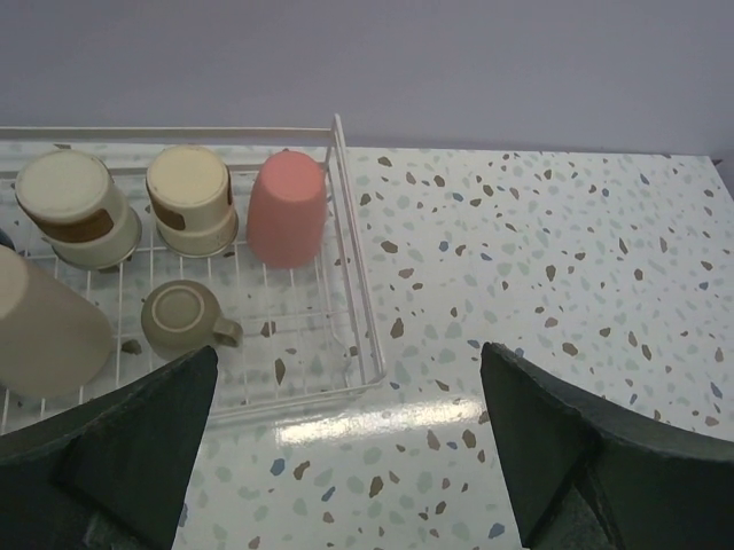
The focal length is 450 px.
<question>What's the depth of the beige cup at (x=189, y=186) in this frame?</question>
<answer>~367 mm.</answer>
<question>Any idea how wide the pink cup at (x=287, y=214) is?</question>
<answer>~67 mm.</answer>
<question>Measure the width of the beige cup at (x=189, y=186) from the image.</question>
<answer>~65 mm.</answer>
